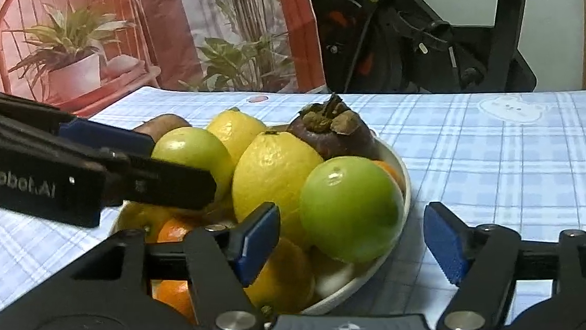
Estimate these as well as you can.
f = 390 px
To pick up the green fruit located at (350, 201), how wide is it across (centimeters)? No need to be exact. Tell me briefly.
Answer:
I'd put it at 4 cm.
Checking: how far is the exercise bike located at (385, 41) from my camera right now (centimeters)? No need to be exact. Tell me briefly.
Answer:
Roughly 112 cm from the viewpoint.
Next: the green fruit located at (350, 201) or the blue plaid cloth located at (541, 166), which is closer to the camera? Tell me briefly.
Answer:
The green fruit, by the look of it.
